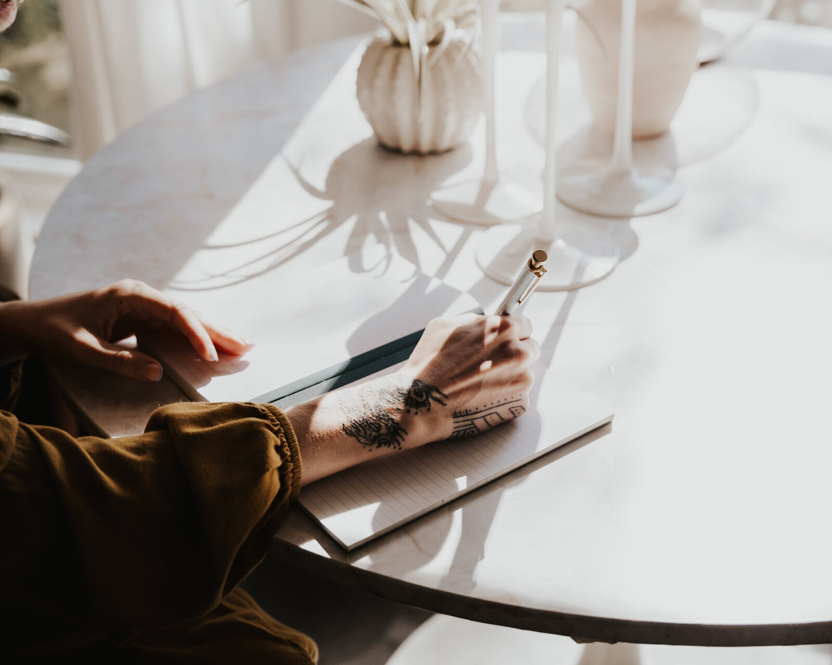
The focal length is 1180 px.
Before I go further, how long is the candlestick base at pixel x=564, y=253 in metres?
0.128
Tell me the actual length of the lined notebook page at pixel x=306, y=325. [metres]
0.253
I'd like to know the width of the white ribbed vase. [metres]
0.110
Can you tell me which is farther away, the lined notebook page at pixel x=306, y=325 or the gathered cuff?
lined notebook page
